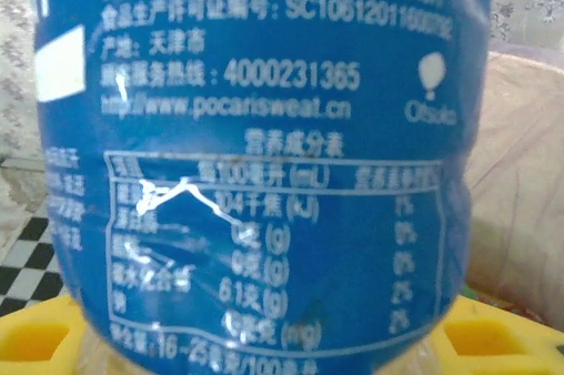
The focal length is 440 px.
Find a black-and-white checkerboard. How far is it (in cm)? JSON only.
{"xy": [26, 280], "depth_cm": 56.1}
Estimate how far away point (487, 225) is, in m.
0.334
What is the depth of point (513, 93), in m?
0.260
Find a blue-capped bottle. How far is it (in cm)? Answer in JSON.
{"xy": [261, 38], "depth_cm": 5.1}
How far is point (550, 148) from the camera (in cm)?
26.1
